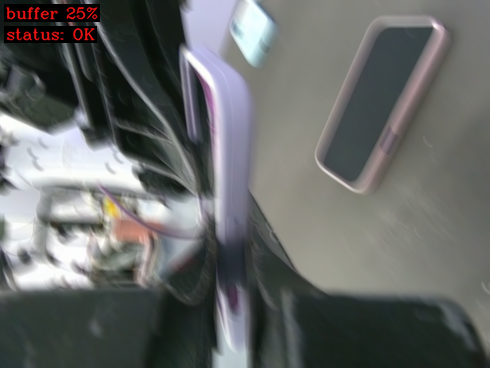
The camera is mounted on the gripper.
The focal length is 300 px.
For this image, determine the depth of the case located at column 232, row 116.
Approx. 88 mm.
